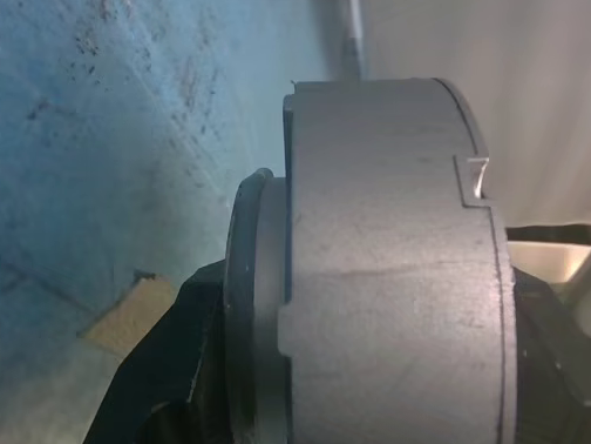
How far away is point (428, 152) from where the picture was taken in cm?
7.1

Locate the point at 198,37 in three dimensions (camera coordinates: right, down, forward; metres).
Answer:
(-0.034, -0.065, 0.165)

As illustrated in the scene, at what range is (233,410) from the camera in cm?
7.5

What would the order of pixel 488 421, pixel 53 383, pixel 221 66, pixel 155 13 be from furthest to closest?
pixel 221 66 → pixel 155 13 → pixel 53 383 → pixel 488 421

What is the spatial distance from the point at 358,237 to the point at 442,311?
15 millimetres

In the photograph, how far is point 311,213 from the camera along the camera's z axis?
2.54 inches

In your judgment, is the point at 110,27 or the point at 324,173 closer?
the point at 324,173

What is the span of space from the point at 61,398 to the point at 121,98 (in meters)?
0.073

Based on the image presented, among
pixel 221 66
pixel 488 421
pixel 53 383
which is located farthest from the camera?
pixel 221 66

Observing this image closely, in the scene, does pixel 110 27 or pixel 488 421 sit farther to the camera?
pixel 110 27

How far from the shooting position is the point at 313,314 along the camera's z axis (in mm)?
60

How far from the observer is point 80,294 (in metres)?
0.099

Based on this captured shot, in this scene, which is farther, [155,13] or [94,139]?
[155,13]

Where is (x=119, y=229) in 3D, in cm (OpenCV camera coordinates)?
(-4.4, 0.2, 11.5)

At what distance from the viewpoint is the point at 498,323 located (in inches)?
2.37

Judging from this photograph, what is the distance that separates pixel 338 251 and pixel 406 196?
0.013 metres

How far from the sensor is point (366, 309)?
0.060m

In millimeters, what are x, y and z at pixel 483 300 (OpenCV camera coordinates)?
(25, 10, 61)

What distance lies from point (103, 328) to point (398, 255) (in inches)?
2.92

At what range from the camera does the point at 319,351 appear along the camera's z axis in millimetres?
59

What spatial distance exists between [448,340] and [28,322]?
0.245 feet

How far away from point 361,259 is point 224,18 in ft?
0.520

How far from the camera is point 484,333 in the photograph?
0.060m
